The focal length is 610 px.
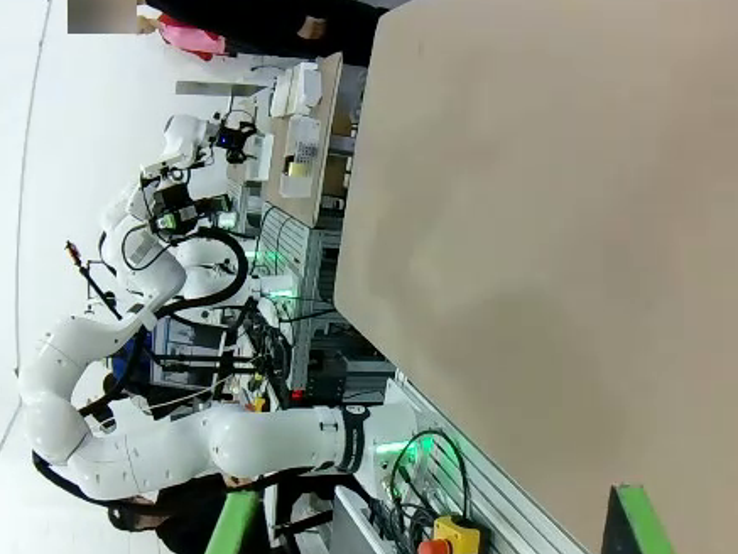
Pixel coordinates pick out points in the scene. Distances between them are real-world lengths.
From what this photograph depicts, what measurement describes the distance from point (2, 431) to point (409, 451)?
523.4cm

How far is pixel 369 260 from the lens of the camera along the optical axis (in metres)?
1.083

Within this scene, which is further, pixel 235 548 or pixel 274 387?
pixel 274 387

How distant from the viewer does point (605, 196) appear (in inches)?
20.56

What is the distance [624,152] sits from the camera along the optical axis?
1.640 ft

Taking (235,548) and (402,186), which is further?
(402,186)

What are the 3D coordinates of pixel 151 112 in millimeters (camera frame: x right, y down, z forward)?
(-1876, -1432, 4941)

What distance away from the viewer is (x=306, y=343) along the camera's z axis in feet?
7.024

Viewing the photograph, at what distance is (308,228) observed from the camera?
2.148 meters

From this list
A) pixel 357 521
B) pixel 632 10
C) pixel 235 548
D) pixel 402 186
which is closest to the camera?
pixel 235 548

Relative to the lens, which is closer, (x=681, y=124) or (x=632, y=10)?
(x=681, y=124)

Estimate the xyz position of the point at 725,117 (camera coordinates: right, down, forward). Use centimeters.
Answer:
(26.3, -12.6, 39.6)

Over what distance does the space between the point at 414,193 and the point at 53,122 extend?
4850 millimetres

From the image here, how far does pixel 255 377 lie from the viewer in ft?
8.247

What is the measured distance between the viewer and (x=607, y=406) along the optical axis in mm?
494

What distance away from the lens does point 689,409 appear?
0.407 meters

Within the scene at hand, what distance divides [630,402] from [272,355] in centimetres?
192.0

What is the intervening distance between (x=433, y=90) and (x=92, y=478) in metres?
0.830

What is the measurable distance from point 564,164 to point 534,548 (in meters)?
0.523

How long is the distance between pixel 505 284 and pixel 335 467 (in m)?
0.596

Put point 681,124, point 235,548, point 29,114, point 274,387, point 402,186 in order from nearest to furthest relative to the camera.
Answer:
point 235,548, point 681,124, point 402,186, point 274,387, point 29,114

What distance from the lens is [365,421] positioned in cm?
110.5

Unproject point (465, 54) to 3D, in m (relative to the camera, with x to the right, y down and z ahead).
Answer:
(0.127, -0.306, 0.797)
